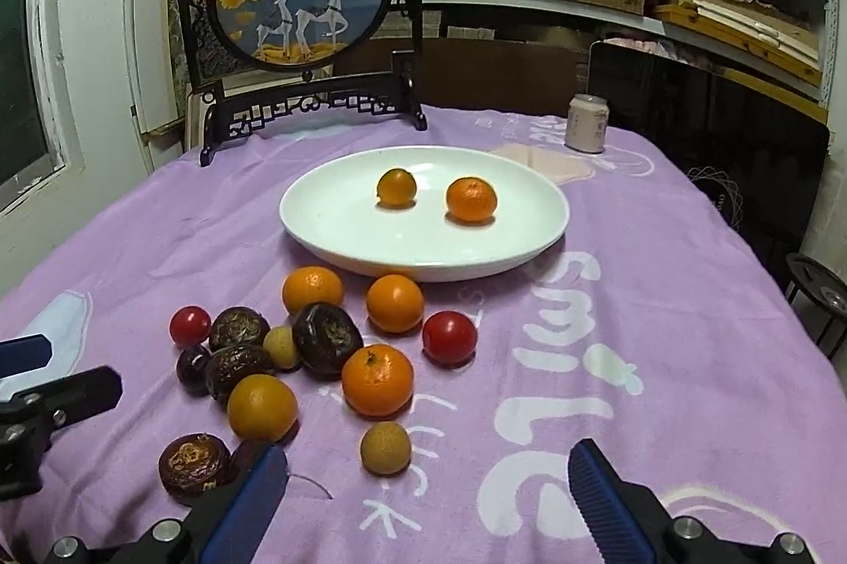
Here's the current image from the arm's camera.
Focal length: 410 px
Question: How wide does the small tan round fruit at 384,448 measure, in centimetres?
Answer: 2.4 cm wide.

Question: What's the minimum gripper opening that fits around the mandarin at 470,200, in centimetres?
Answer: Close to 4.5 cm.

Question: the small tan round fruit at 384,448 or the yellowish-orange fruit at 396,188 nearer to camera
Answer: The small tan round fruit sits closer.

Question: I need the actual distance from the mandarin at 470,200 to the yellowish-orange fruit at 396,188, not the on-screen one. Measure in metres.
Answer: Somewhere around 0.072 m.

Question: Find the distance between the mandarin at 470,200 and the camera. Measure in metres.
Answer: Depth: 0.337 m.

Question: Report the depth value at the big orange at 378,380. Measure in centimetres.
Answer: The camera is 20.0 cm from the big orange at 378,380.

